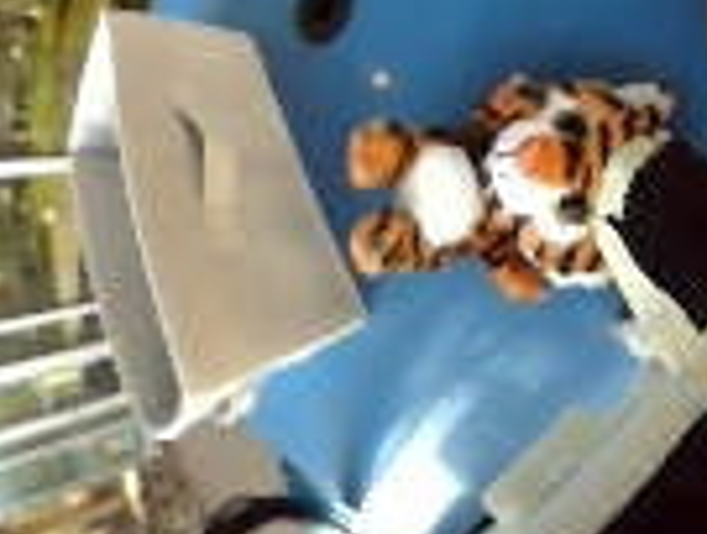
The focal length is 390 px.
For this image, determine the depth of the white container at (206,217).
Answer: Roughly 0.284 meters.
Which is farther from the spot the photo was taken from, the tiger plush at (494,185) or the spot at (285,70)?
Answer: It's the spot at (285,70).
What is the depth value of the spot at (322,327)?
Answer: Around 0.316 meters.
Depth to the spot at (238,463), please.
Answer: Maybe 2.752 meters.
